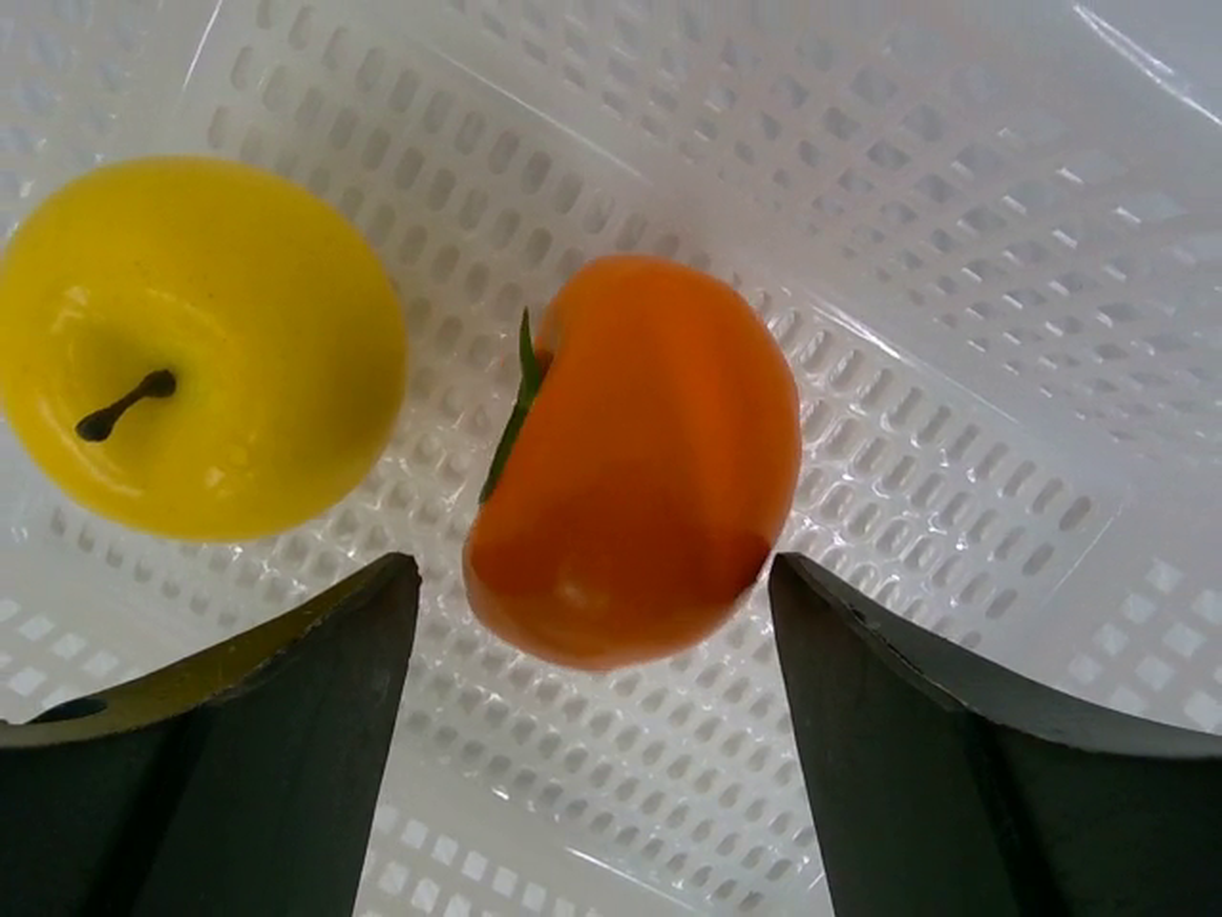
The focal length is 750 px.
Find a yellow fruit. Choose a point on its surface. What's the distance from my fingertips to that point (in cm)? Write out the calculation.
Where the fingertips would meet: pixel (592, 566), depth ~ 14.9 cm
Yellow fruit: pixel (210, 272), depth ~ 13.1 cm
Ahead = object depth - fingertip depth = 13.1 - 14.9 = -1.8 cm
Right of the fingertips ~ -6.7 cm
Down from the fingertips ~ -5.4 cm
Straight-line distance = sqrt(ahead**2 + right**2 + down**2) = sqrt((-1.8)**2 + (-6.7)**2 + (-5.4)**2) = 8.8 cm
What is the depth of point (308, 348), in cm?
14.0
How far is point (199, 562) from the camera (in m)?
0.223
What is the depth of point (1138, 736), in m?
0.065
